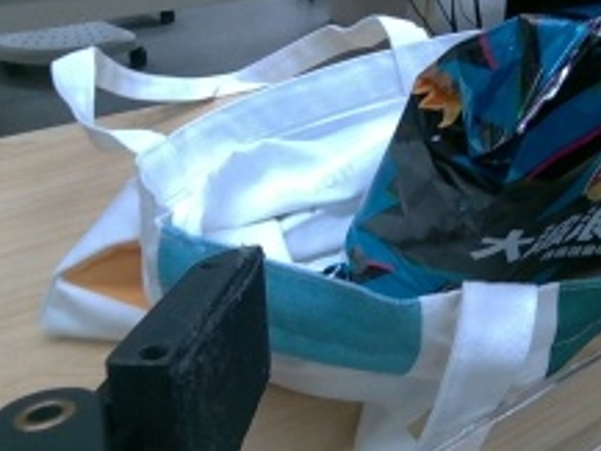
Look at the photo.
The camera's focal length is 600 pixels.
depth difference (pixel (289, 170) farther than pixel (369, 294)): 17.9 cm
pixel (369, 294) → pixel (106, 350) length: 18.1 cm
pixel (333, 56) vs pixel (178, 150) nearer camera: pixel (178, 150)
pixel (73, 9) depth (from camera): 137.0 cm
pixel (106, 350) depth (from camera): 31.3 cm
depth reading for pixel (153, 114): 49.4 cm
